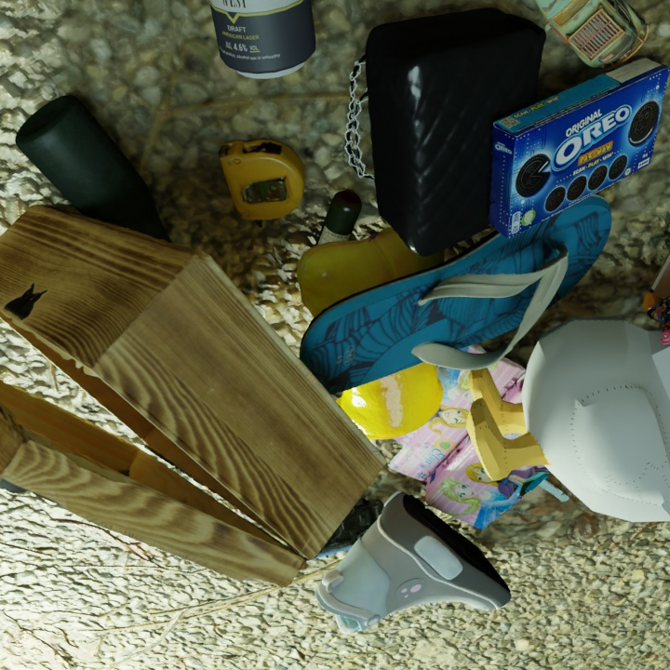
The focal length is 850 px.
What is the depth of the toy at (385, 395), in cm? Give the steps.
Edges: (387, 228), (387, 439)
True size across the line of sight ≈ 17.8 cm
Size in pixels = 439 − 228 = 211 px
Distance from the camera = focal length × true size / size in pixels = 850 × 17.8 / 211 = 71.7 cm
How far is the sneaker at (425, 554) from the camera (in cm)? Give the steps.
Edges: (384, 503), (505, 604)
True size across the line of sight ≈ 17.5 cm
Size in pixels = √((505 − 384)² + (604 − 503)²) = 158 px
Distance from the camera = focal length × true size / size in pixels = 850 × 17.5 / 158 = 94.1 cm
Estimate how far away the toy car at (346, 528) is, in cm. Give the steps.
Edges: (375, 498), (328, 556)
True size across the line of sight ≈ 8.4 cm
Size in pixels = √((375 − 328)² + (556 − 498)²) = 75 px
Distance from the camera = focal length × true size / size in pixels = 850 × 8.4 / 75 = 95.2 cm
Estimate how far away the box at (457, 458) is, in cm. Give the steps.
Edges: (521, 366), (437, 509)
True size across the line of sight ≈ 16.5 cm
Size in pixels = √((521 − 437)² + (509 − 366)²) = 166 px
Distance from the camera = focal length × true size / size in pixels = 850 × 16.5 / 166 = 84.5 cm
